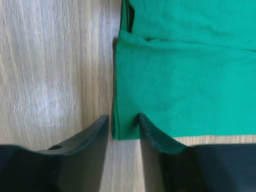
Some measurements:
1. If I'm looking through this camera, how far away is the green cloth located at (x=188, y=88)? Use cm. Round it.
approx. 15 cm
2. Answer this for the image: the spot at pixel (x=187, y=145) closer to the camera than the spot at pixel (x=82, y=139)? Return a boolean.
false
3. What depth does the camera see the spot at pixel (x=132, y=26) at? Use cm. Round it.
approx. 13 cm
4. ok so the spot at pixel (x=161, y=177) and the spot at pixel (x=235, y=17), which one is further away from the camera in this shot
the spot at pixel (x=235, y=17)
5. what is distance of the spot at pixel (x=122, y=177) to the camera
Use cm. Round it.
approx. 17 cm
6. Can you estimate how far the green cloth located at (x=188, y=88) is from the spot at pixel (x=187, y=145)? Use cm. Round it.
approx. 7 cm
